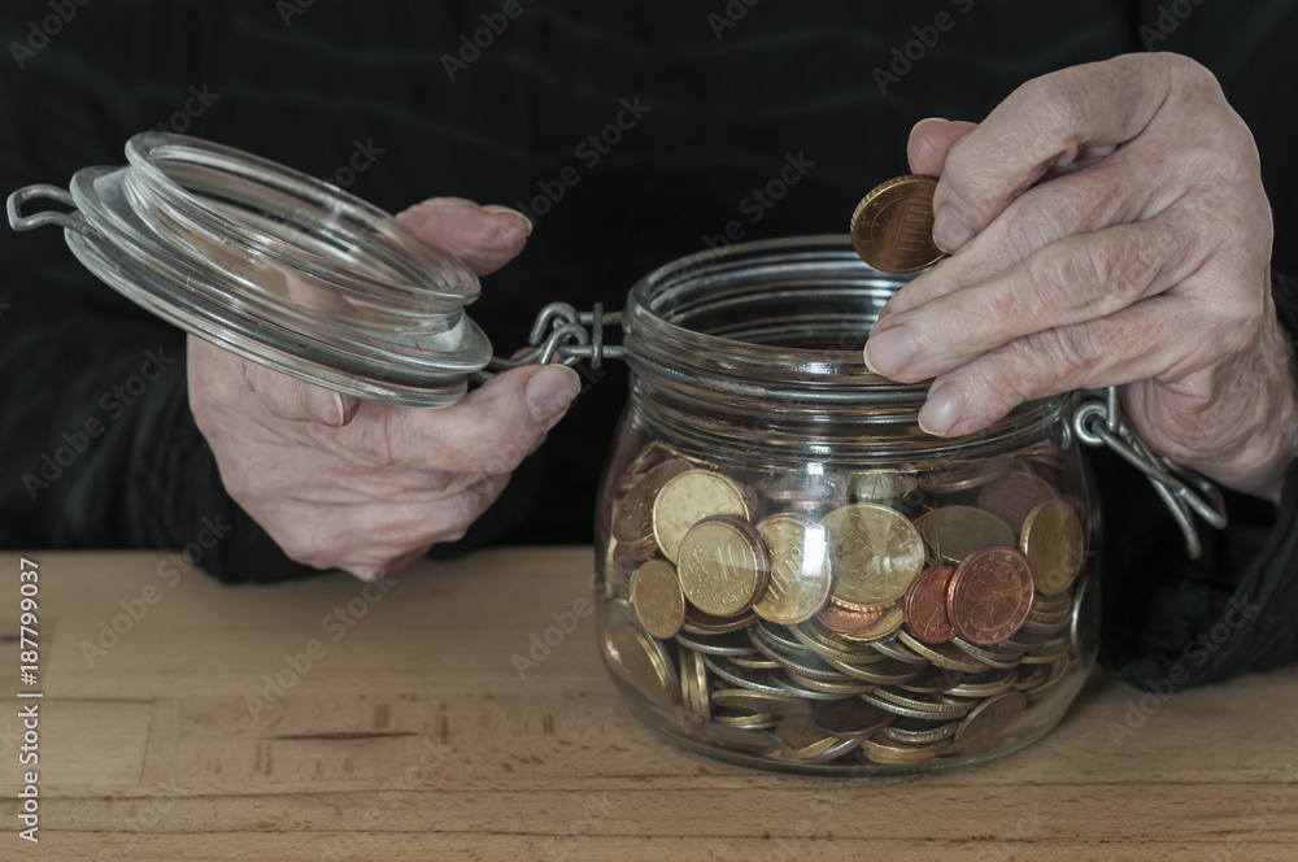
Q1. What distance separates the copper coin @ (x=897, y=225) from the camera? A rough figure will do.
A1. The copper coin @ (x=897, y=225) is at a depth of 38 cm.

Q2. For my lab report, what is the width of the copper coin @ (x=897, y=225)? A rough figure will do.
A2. The span of the copper coin @ (x=897, y=225) from edge to edge is 2 cm.

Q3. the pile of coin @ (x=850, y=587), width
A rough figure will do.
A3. A grasp on the pile of coin @ (x=850, y=587) requires a jaw opening of about 11 cm.

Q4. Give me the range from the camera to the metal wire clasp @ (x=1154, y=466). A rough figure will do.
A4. The metal wire clasp @ (x=1154, y=466) has a depth from the camera of 39 cm.

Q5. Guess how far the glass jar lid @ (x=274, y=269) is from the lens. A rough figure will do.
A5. The depth of the glass jar lid @ (x=274, y=269) is 36 cm.

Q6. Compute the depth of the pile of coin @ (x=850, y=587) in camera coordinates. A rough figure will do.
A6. From the viewpoint of this photo, the pile of coin @ (x=850, y=587) is 36 cm away.

